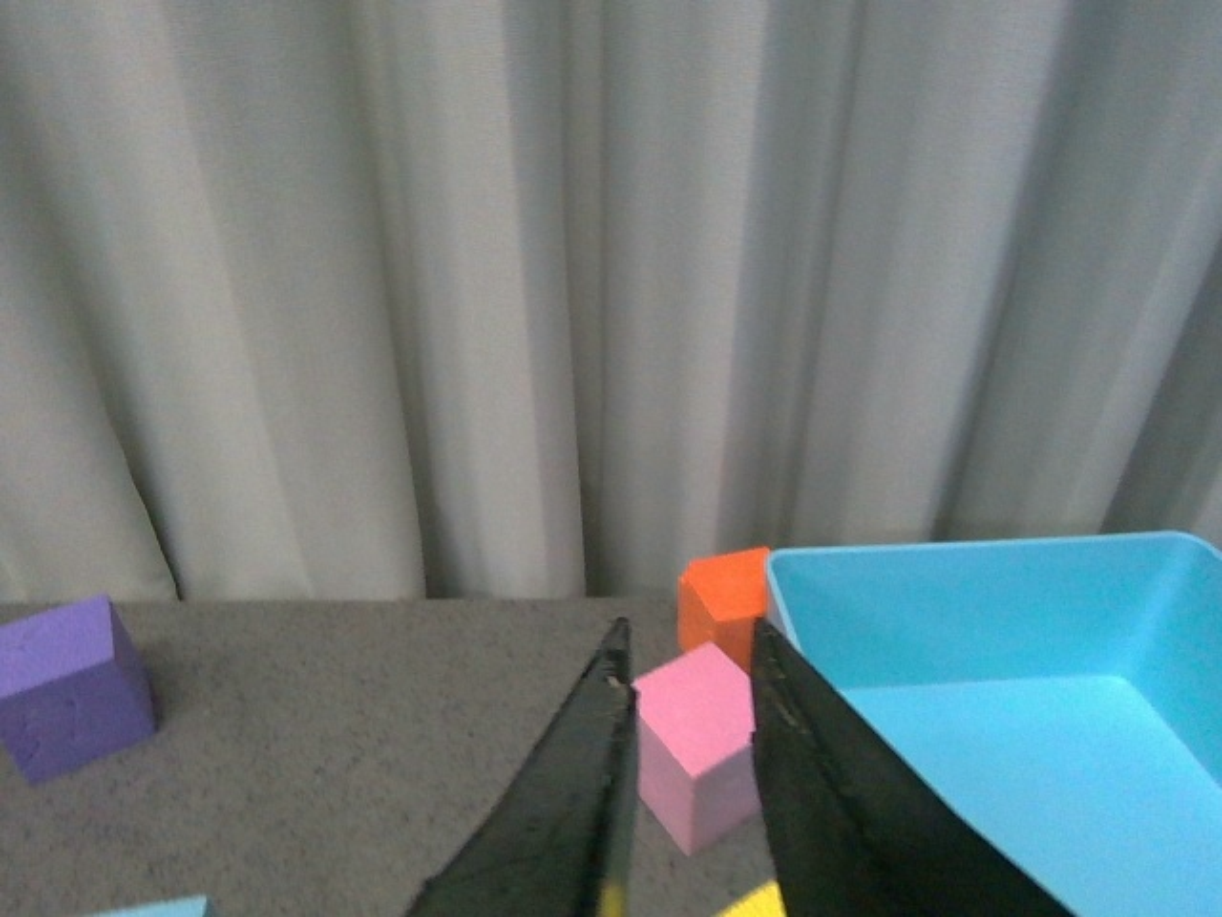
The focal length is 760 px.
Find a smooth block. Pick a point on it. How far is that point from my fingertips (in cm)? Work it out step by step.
Where the fingertips would meet: pixel (672, 638), depth ≈ 10.0 cm
Smooth block: pixel (73, 682), depth ≈ 38.1 cm
Forward = object depth − fingertip depth = 38.1 − 10.0 = 28.1 cm
Right of the fingertips ≈ -28.1 cm
Down from the fingertips ≈ 8.6 cm
Distance = √(forward² + right² + down²) = √(28.1² + (-28.1)² + 8.6²) = 40.7 cm
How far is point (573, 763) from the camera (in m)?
0.07
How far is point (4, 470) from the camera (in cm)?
45.2
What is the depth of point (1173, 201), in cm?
41.1
